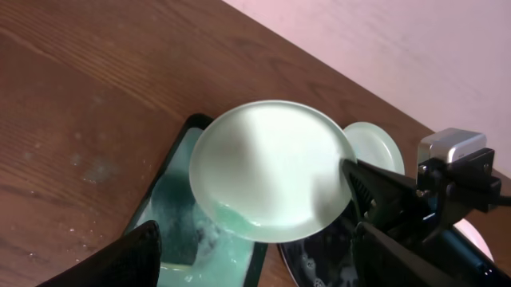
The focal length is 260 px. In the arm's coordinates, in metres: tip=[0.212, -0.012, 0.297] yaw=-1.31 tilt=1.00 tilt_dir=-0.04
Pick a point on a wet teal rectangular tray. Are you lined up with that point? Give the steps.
Wet teal rectangular tray: at (210, 258)
Spot straight below the gripper: (159, 263)
Gap right in the picture ≈ 0.067 m
Gap up in the picture ≈ 0.008 m
Picture right, in the arm's axes = (cos(yaw), sin(yaw)) = (cos(-1.31), sin(-1.31)) = (0.258, -0.966)
Picture up, in the arm's axes = (-sin(yaw), cos(yaw)) = (0.966, 0.258)
Move = gap right × picture right + gap up × picture up = 0.067 × (0.258, -0.966) + 0.008 × (0.966, 0.258) = (0.025, -0.063) m
Goal = tip + move = (0.212, -0.012) + (0.025, -0.063) = (0.237, -0.075) m
Length of the move = √(0.025² + (-0.063)²) = 0.068 m
Lined up (within 0.02 m)? 0.068 ≥ 0.02, so no
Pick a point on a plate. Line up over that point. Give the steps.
Plate: at (270, 190)
Spot straight below the gripper: (159, 263)
Gap right in the picture ≈ 0.096 m
Gap up in the picture ≈ 0.077 m
Picture right, in the arm's axes = (cos(yaw), sin(yaw)) = (cos(-1.31), sin(-1.31)) = (0.258, -0.966)
Picture up, in the arm's axes = (-sin(yaw), cos(yaw)) = (0.966, 0.258)
Move = gap right × picture right + gap up × picture up = 0.096 × (0.258, -0.966) + 0.077 × (0.966, 0.258) = (0.099, -0.073) m
Goal = tip + move = (0.212, -0.012) + (0.099, -0.073) = (0.311, -0.085) m
Length of the move = √(0.099² + (-0.073)²) = 0.123 m
Lined up to begin with (within 0.02 m)? 0.123 ≥ 0.02, so no
